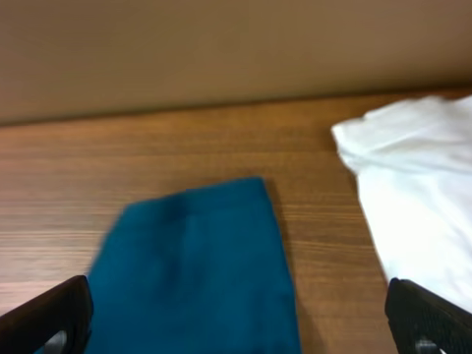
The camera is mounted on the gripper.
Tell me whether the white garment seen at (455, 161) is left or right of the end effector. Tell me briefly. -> The answer is right.
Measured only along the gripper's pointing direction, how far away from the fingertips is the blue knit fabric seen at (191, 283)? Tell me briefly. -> 10.6 centimeters along the approach axis.
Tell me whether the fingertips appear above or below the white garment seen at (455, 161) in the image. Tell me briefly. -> The fingertips appear below the white garment seen at (455, 161) in the image.
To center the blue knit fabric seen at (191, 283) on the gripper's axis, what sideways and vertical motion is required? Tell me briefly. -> You'd move 4.0 centimeters to the left and 9.6 centimeters down.
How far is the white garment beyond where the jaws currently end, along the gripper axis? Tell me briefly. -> About 13.9 centimeters along the axis.
